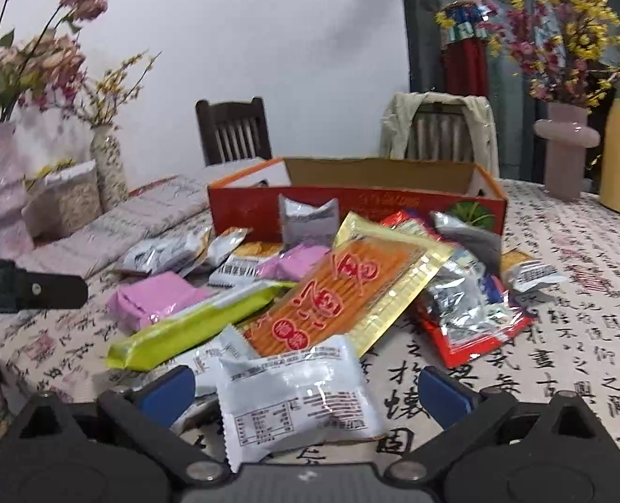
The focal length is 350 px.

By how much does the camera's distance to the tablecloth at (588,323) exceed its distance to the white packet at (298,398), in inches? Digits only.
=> 2.5
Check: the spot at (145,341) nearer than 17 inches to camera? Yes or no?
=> yes
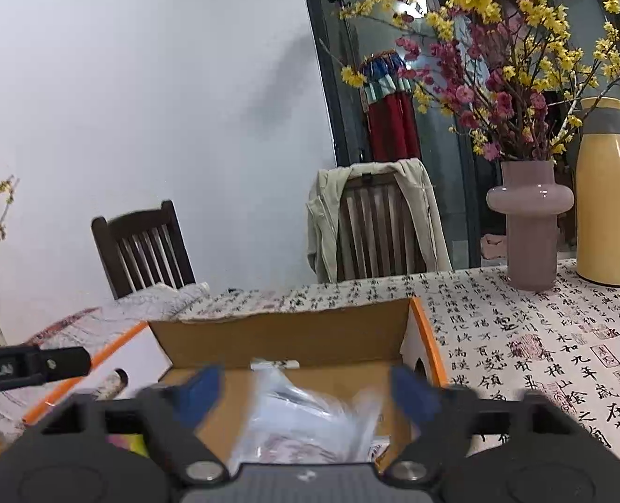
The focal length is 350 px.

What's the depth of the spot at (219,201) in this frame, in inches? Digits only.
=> 68.8
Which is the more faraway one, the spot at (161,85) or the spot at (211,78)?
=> spot at (211,78)
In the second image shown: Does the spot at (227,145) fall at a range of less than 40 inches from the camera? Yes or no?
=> no
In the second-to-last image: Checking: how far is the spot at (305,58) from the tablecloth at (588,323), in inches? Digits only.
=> 81.9
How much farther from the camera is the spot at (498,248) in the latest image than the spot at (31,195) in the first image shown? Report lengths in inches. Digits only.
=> 93.7
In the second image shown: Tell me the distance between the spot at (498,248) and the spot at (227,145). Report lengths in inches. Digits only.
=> 97.4
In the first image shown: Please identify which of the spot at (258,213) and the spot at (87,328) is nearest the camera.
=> spot at (87,328)
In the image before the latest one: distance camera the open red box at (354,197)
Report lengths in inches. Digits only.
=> 13.5
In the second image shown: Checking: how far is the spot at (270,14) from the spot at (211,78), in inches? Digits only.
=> 22.3
